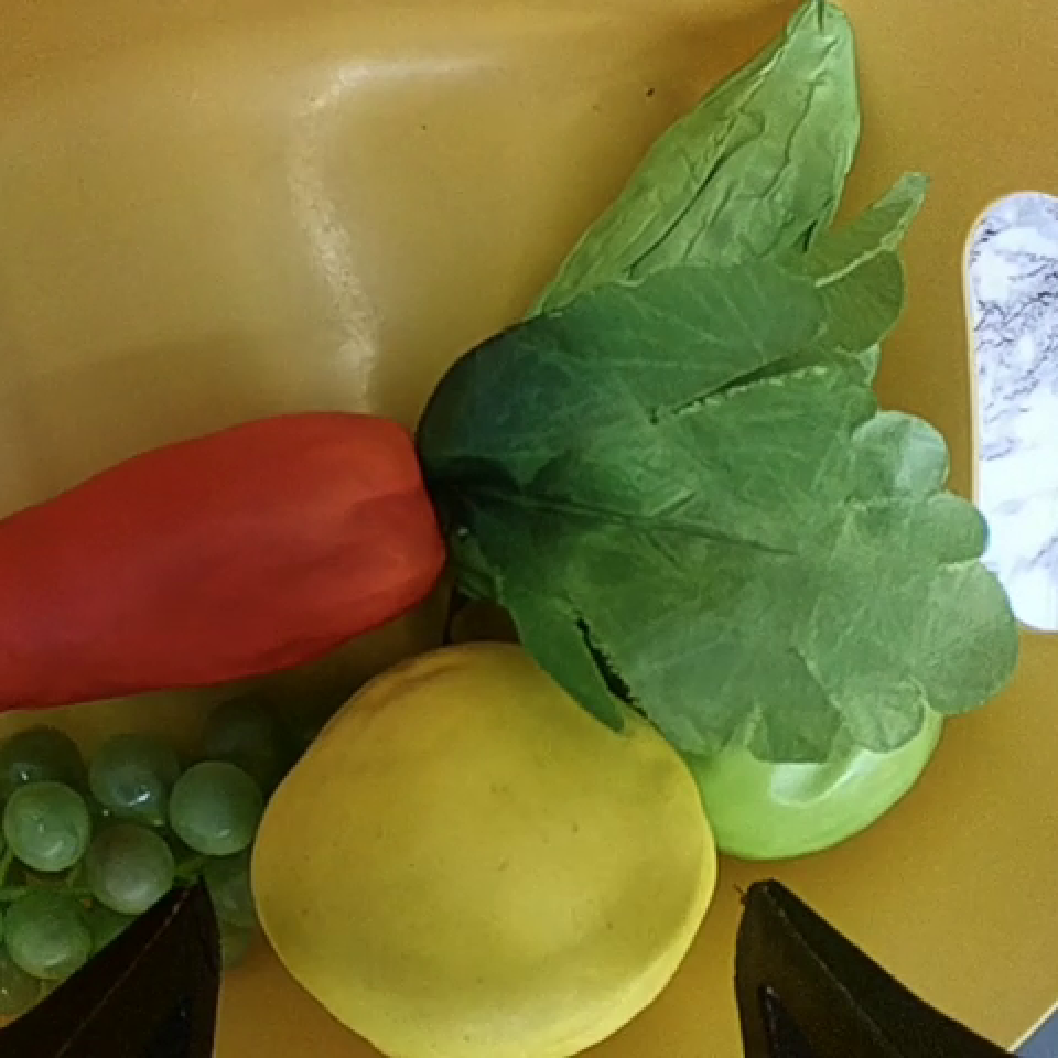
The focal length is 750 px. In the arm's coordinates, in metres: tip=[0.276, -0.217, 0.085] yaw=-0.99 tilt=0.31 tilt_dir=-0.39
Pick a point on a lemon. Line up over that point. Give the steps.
Lemon: pixel (486, 865)
Where the gripper would land: (474, 930)
Gap right in the image: about 0.002 m
Gap up in the image: about 0.010 m
Image right, in the arm's axes = (cos(yaw), sin(yaw)) = (cos(-0.99), sin(-0.99)) = (0.549, -0.836)
Image up, in the arm's axes = (-sin(yaw), cos(yaw)) = (0.836, 0.549)
Move = gap right * image right + gap up * image up = 0.002 * (0.549, -0.836) + 0.010 * (0.836, 0.549) = (0.009, 0.004) m
Target = tip + move = (0.276, -0.217) + (0.009, 0.004) = (0.285, -0.213) m
Length of the move = sqrt(0.009^2 + 0.004^2) = 0.010 m
Already lined up (within 0.02 m)? 0.010 < 0.02, so yes
